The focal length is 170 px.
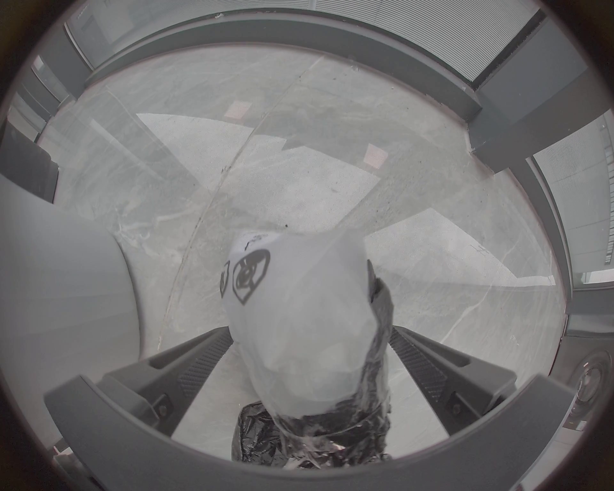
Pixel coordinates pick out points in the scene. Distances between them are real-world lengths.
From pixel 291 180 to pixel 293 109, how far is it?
0.10 m

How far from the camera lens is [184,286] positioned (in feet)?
0.42

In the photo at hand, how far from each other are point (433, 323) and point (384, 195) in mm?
142

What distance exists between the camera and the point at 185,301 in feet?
0.41

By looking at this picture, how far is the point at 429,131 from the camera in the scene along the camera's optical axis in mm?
175

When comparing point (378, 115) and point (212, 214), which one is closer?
point (212, 214)

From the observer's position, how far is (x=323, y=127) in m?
0.16

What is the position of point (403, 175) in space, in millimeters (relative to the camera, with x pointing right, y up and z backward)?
(107, 78, -159)

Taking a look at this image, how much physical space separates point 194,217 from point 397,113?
28.5 cm

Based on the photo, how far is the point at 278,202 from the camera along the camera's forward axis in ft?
0.48

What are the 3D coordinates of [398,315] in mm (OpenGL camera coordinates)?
(87, -65, -138)

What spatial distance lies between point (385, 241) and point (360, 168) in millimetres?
77

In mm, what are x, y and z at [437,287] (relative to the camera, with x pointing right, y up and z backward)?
(139, -44, -146)

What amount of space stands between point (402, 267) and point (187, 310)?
8.04 inches

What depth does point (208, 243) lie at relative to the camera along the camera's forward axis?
0.14 metres

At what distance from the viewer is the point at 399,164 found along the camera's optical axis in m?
0.16

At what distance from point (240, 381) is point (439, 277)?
0.23m

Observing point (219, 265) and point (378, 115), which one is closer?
point (219, 265)

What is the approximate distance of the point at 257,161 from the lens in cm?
14.7

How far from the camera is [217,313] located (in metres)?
0.13
